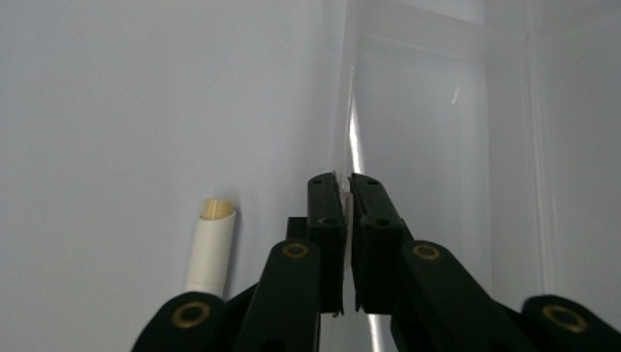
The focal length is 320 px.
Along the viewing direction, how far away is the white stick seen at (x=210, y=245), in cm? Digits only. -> 11
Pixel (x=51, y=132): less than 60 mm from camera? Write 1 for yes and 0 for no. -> 0
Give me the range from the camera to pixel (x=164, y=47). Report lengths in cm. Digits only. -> 14
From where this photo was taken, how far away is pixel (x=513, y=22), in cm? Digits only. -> 15
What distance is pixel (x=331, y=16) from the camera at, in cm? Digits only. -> 15
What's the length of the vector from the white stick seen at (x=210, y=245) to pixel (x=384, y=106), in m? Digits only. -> 0.09
